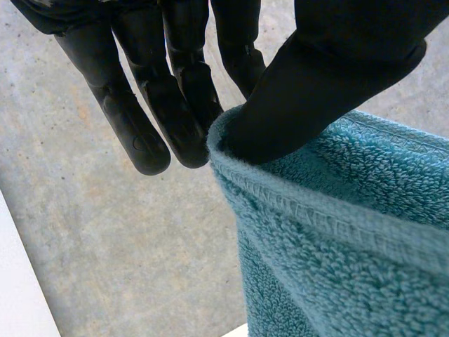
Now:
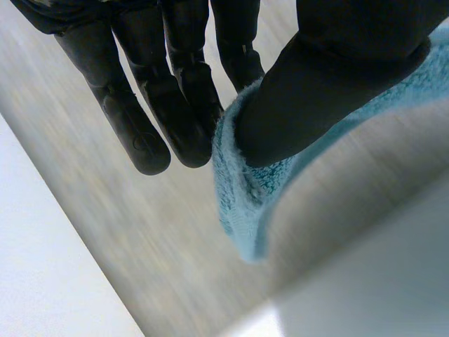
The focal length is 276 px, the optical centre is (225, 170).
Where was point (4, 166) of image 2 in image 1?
out of view
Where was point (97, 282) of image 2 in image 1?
[38, 309]
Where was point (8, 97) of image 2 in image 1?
out of view
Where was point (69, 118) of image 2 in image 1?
[43, 151]
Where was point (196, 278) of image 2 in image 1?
[133, 315]
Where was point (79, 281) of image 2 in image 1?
[20, 307]
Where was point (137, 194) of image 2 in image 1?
[93, 231]
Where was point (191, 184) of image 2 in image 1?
[143, 229]
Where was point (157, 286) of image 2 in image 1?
[95, 318]
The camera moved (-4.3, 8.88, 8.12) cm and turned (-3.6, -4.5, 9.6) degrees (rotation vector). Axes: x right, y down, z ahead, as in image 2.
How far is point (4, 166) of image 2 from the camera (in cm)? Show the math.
Same point in image 1: out of view, so can't triangulate
Depth ≈ 49.3 cm
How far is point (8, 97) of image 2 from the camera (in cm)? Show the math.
Same point in image 1: out of view, so can't triangulate
Depth ≈ 55.8 cm
